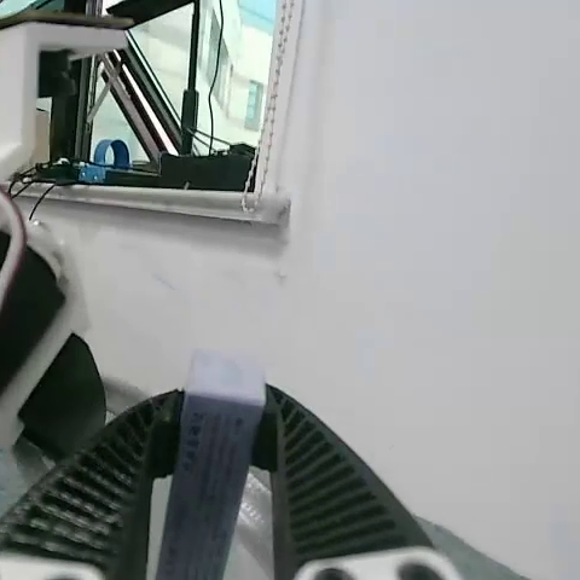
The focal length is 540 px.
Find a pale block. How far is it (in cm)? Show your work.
Location: (209, 459)
Edges: (176, 464), (246, 476)
Span in the image = √((246 - 176)² + (476 - 464)²) = 71 px
True span ≈ 1.6 cm
Depth = focal length × true span / span in the image = 540 × 1.6 / 71 = 12.2 cm
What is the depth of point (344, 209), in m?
0.558
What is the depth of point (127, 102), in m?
1.167
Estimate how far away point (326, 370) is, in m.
0.570
